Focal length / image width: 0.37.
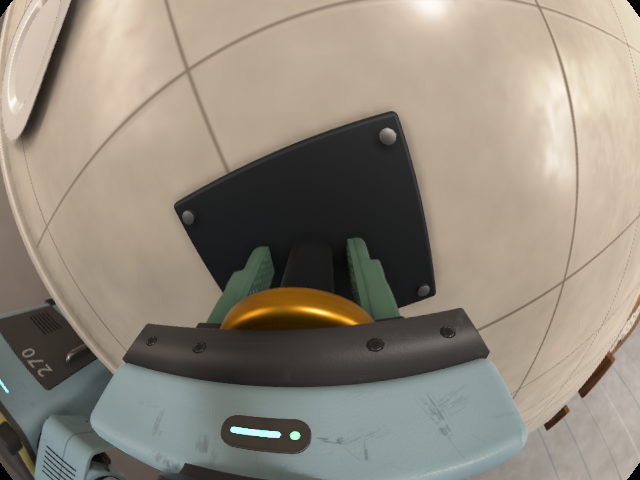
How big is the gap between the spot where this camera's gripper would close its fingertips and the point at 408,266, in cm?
7.0

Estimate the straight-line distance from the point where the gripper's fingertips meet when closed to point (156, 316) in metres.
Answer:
0.19

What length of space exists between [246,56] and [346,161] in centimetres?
9.3

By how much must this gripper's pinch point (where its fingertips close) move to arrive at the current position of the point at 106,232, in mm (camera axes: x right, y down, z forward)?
(-198, -18, 7)

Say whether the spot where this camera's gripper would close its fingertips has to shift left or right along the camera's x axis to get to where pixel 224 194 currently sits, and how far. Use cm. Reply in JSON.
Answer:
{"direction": "left", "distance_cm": 5.3}

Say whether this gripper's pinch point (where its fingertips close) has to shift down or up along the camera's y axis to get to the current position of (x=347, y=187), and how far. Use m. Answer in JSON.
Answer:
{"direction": "up", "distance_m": 0.041}

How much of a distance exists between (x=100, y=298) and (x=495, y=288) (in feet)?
1.45

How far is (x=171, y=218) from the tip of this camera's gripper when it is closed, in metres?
0.11

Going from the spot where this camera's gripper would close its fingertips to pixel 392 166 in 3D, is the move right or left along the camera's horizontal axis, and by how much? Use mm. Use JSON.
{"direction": "right", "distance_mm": 49}

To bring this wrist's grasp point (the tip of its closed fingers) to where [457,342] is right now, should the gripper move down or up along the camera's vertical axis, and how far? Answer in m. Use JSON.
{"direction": "down", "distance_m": 0.016}

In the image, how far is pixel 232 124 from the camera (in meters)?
0.13

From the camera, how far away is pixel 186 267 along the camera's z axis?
0.560ft

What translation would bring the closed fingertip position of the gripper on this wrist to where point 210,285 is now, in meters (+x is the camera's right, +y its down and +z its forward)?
(-0.083, 0.027, 0.025)

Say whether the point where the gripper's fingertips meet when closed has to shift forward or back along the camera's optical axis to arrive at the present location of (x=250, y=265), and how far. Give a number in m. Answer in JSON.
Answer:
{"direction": "back", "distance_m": 0.024}

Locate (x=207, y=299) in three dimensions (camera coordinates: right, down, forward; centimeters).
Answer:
(-9.8, 5.2, 18.3)

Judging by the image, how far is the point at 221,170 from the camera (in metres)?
0.14

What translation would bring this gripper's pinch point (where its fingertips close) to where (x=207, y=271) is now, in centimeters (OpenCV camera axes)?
(-8.3, 1.5, 1.9)

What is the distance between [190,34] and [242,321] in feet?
0.58

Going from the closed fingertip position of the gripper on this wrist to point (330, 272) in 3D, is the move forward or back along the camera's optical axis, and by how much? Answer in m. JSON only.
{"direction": "back", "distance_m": 0.029}

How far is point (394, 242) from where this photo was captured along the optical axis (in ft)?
0.49
